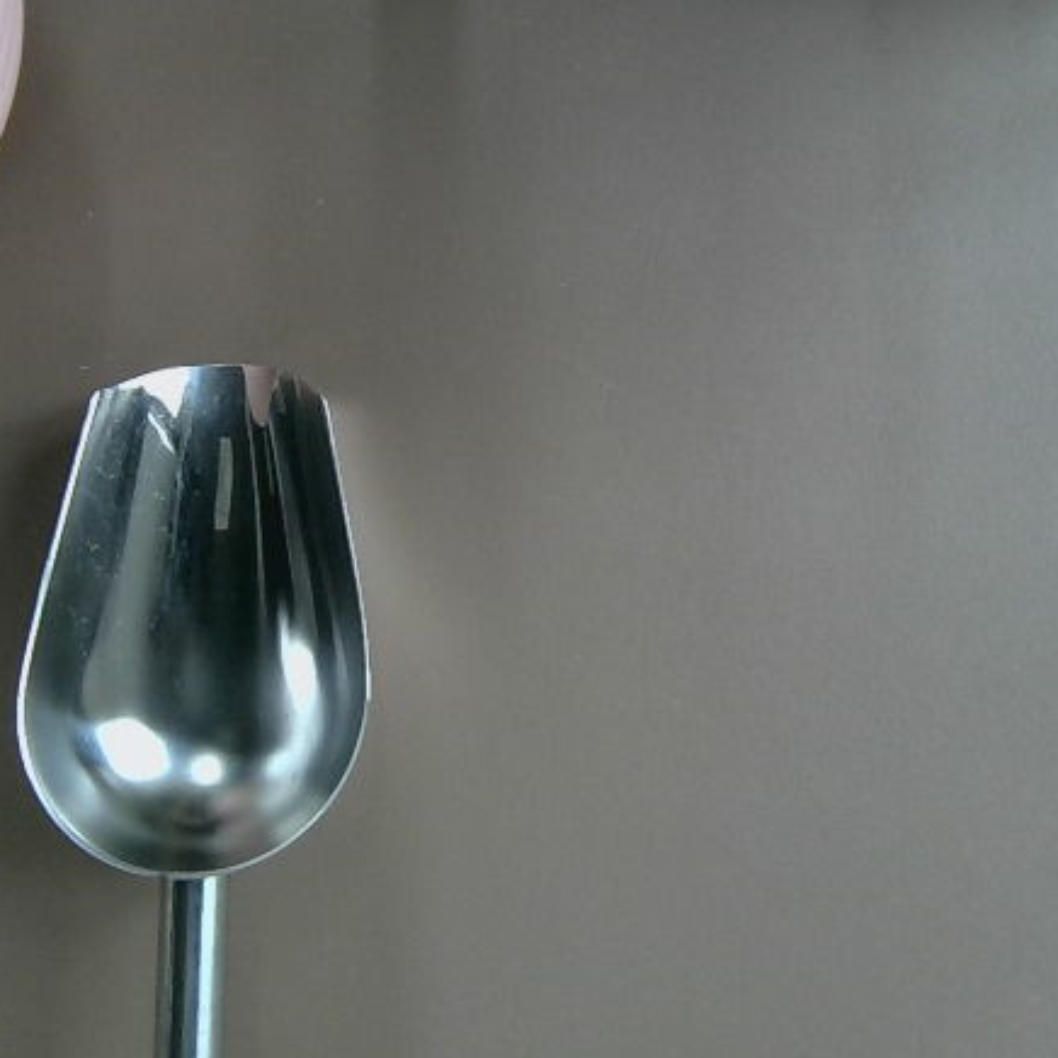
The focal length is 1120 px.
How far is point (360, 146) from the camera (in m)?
0.348
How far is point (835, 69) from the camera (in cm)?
34.2
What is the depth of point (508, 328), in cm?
34.6
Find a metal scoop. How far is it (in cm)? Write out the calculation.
Position in the image: (195, 683)
Edge pixels: (20, 690), (351, 765)
Apparent span = sqrt((351 - 20)**2 + (765 - 690)**2) = 339 px
True span ~ 9.6 cm
Depth = focal length * true span / apparent span = 1120 * 9.6 / 339 = 31.7 cm
